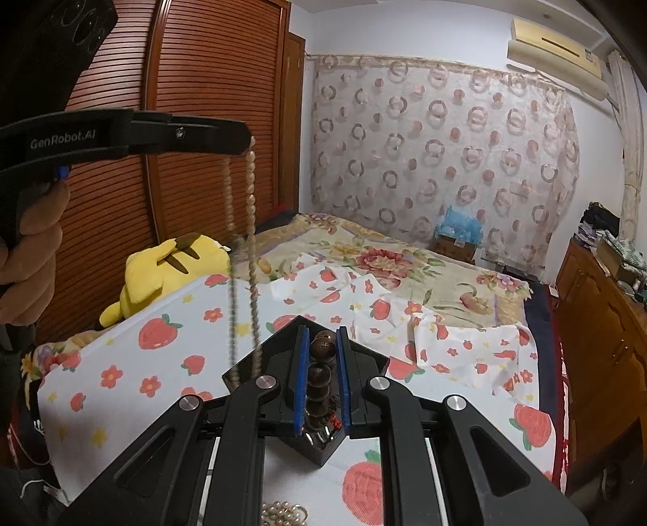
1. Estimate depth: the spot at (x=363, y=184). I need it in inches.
80.0 inches
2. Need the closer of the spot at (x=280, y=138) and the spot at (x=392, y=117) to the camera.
The spot at (x=280, y=138)
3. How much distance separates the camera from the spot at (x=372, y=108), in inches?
65.9 inches
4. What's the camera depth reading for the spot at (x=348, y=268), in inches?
42.0 inches
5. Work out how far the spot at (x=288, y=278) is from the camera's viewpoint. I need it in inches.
34.3 inches
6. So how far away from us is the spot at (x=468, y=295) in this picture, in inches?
36.9 inches
